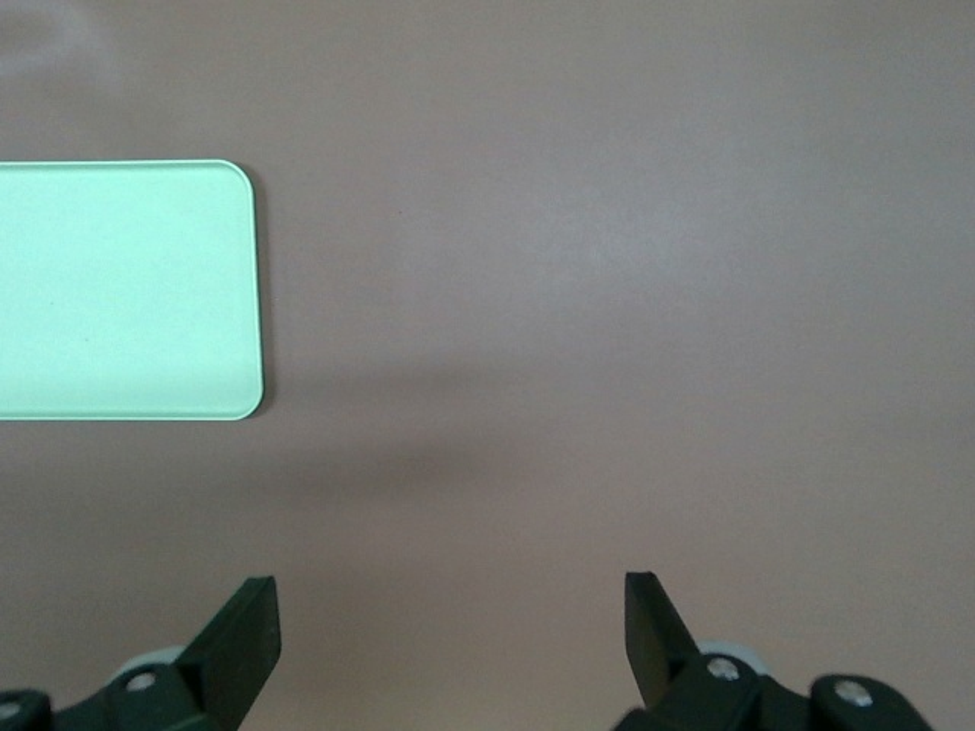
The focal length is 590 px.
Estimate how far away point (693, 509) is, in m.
0.619
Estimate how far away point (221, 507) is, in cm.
63.9
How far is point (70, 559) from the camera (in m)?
0.653
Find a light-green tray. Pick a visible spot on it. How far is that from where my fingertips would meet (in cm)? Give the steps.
Where the fingertips would meet: pixel (452, 582), depth ≈ 16.4 cm
Light-green tray: pixel (130, 312), depth ≈ 61.4 cm
Ahead = object depth - fingertip depth = 61.4 - 16.4 = 45.0 cm
Right of the fingertips ≈ -36.8 cm
Down from the fingertips ≈ -11.8 cm
Straight-line distance = √(ahead² + right² + down²) = √(45.0² + (-36.8)² + (-11.8)²) = 59.3 cm
